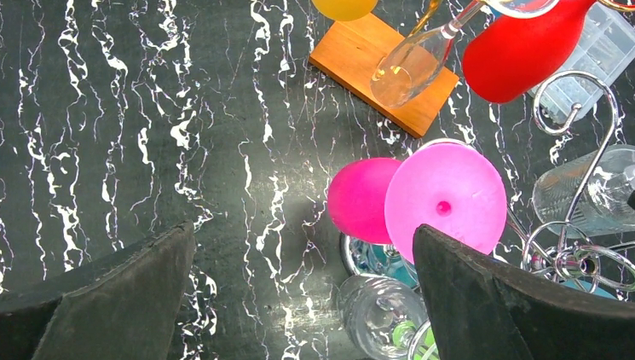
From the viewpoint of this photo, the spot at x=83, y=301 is 8 centimeters away.
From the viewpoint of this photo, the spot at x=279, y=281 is 52 centimeters away.
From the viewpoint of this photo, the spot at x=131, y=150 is 51 centimeters away.
